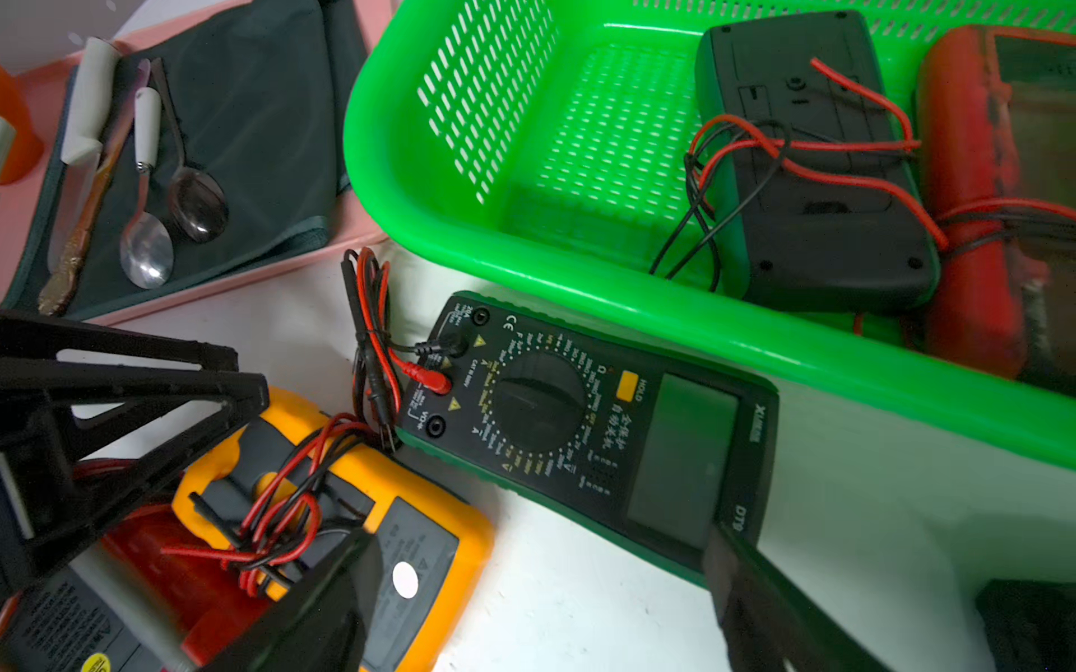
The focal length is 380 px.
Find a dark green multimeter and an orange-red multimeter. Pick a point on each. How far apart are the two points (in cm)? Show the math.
Dark green multimeter: pixel (629, 435), depth ≈ 16.7 cm
Orange-red multimeter: pixel (431, 533), depth ≈ 15.6 cm
Gap in the image plane ≈ 9.1 cm
Depth gap = 16.7 − 15.6 = 1.1 cm
Straight-line distance = √(gap in the image plane² + depth gap²) = √(9.1² + 1.1²) = 9.2 cm
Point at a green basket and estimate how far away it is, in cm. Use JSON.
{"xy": [524, 113], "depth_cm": 23.3}
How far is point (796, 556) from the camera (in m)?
0.168
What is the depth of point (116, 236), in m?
0.266
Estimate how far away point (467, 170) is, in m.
0.199
